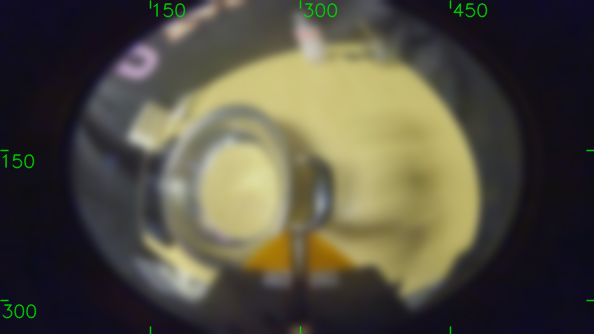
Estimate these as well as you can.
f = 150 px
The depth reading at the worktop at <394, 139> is 19.0 cm.
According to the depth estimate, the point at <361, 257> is 15.8 cm from the camera.
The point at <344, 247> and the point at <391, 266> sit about 8.7 cm from each other.
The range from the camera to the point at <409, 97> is 19.9 cm.
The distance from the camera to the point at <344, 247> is 17.0 cm.
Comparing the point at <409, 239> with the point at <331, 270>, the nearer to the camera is the point at <331, 270>.
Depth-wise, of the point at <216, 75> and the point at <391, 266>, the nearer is the point at <391, 266>.
